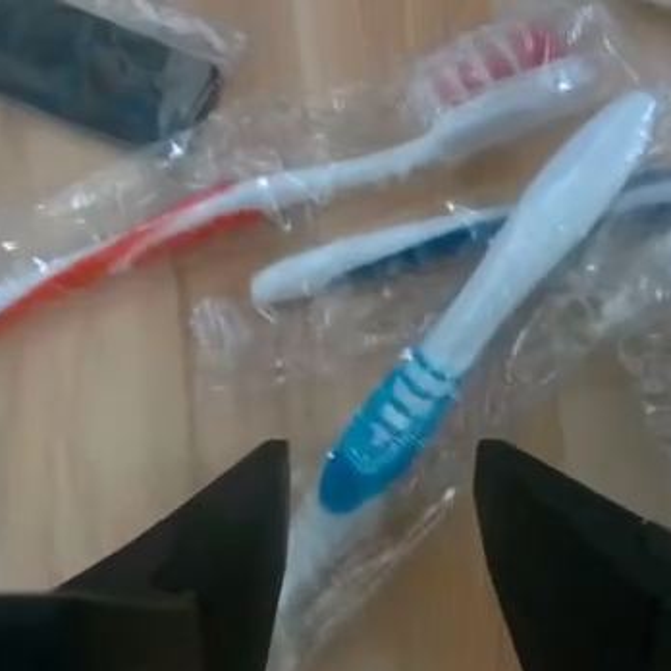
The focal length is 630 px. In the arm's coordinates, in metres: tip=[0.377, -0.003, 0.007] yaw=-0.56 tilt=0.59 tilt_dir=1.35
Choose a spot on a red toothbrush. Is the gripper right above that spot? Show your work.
Red toothbrush: pixel (199, 209)
Going straight down, the gripper lands at: (393, 462)
Offset right in the image ≈ -0.044 m
Offset up in the image ≈ 0.056 m
Image right, in the arm's axes = (cos(yaw), sin(yaw)) = (cos(-0.56), sin(-0.56)) = (0.847, -0.531)
Image up, in the arm's axes = (-sin(yaw), cos(yaw)) = (0.531, 0.847)
Move = offset right × image right + offset up × image up = -0.044 × (0.847, -0.531) + 0.056 × (0.531, 0.847) = (-0.008, 0.071) m
Target = tip + move = (0.377, -0.003) + (-0.008, 0.071) = (0.369, 0.068) m
Length of the move = √((-0.008)² + 0.071²) = 0.071 m
Lined up (within 0.02 m)? 0.071 ≥ 0.02, so no
